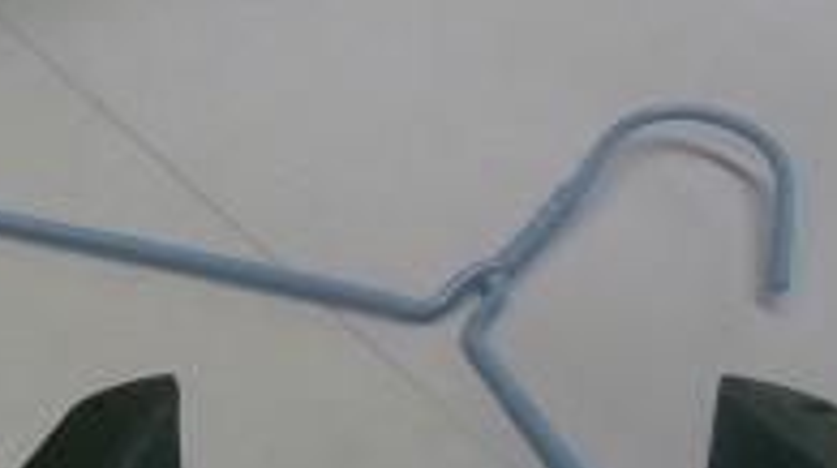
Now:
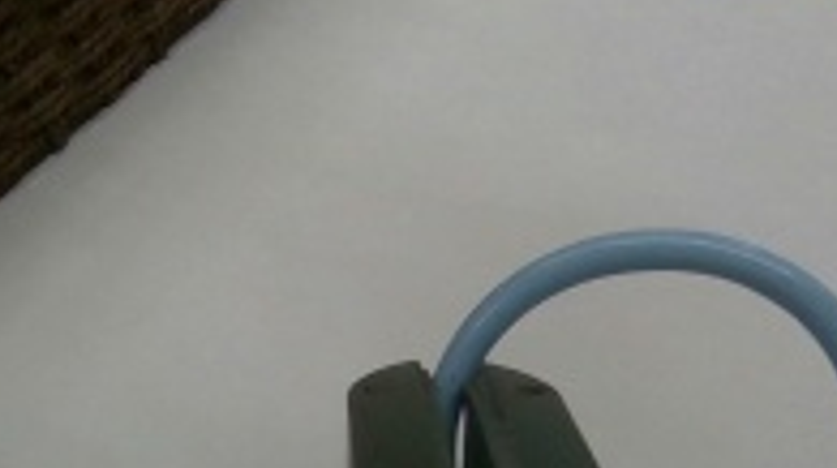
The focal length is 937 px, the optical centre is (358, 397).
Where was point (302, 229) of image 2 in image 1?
out of view
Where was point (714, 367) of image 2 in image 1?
[699, 69]
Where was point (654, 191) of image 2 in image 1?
out of view
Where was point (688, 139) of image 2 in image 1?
out of view
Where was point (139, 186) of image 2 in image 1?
out of view
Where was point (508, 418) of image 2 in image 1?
on the gripper
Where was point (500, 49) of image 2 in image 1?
out of view
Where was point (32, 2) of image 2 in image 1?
out of view
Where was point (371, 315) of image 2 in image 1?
out of view
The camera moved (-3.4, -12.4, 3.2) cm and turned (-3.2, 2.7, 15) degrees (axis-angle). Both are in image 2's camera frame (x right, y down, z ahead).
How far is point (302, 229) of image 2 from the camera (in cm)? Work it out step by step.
Same point in image 1: out of view, so can't triangulate
Depth by eye ≈ 28.2 cm
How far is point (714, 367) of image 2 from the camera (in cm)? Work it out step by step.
Same point in image 1: (699, 69)
Lens distortion: small
Without the rotation = (699, 69) rotated by (3.2, -2.7, -15) degrees = (554, -58)
Parallax in y = -58 - 367 = -425 px
Pixels from centre = -58 - 397 = -455 px
Depth = (focal length * move down - pixels from centre * move ahead) / parallax = (937 * (-12.4) - (-455) * 3.2) / (-425) = (-11618.8 - (-1456)) / (-425) = -10162.8 / (-425) = 23.9 cm
